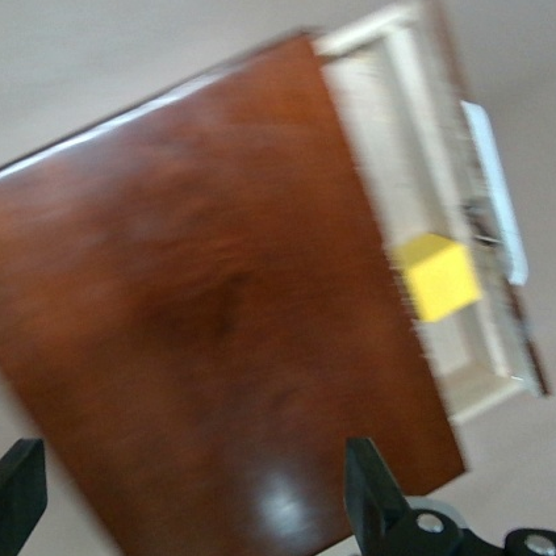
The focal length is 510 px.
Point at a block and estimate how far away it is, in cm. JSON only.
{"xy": [439, 276], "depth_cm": 39.0}
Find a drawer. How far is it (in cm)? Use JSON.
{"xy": [401, 134], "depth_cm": 38.6}
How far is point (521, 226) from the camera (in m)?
0.581
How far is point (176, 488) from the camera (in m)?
0.341
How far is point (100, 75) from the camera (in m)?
0.464
